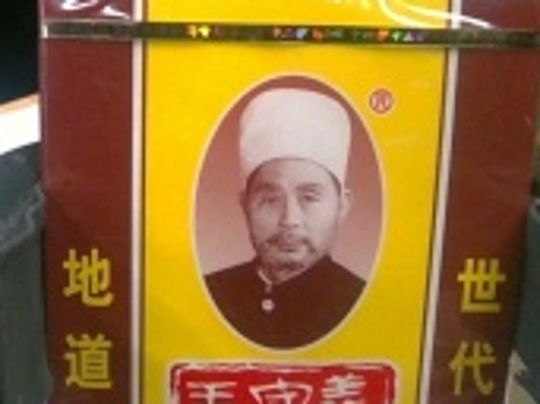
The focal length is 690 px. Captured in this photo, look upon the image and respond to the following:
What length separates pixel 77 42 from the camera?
7.7 cm

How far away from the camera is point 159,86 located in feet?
0.262

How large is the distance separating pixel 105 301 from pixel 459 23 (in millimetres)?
54

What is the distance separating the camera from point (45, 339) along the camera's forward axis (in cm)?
8.4

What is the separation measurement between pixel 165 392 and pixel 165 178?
28mm

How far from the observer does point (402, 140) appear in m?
0.084

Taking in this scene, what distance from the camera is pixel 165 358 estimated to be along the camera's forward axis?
0.087m

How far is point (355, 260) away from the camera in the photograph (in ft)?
0.285

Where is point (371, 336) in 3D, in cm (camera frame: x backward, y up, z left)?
(-8.9, -1.7, -1.2)

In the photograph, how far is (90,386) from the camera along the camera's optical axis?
8.7 cm

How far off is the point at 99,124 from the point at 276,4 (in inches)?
0.99

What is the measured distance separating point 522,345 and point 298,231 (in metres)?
0.031

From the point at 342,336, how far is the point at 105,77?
0.043m

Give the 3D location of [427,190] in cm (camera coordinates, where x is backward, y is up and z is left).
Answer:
(-8.5, 0.1, -1.9)

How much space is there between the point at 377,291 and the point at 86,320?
0.036 metres

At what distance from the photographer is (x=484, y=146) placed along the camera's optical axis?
0.278 feet

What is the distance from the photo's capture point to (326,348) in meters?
0.089

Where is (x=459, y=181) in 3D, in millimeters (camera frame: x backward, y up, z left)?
(-86, 3, -23)
